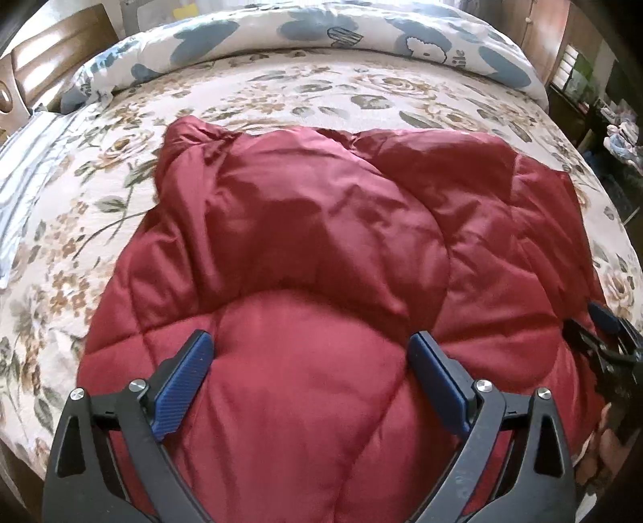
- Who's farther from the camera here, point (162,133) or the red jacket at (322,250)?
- Point (162,133).
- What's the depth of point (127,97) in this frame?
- ~0.473 meters.
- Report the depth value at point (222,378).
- ~0.089 meters.
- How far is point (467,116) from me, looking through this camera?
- ~0.366 meters.
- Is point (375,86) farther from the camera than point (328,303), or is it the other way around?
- Point (375,86).
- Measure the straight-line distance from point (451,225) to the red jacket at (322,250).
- ~0.077 meters.
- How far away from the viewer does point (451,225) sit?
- ~0.123 meters.
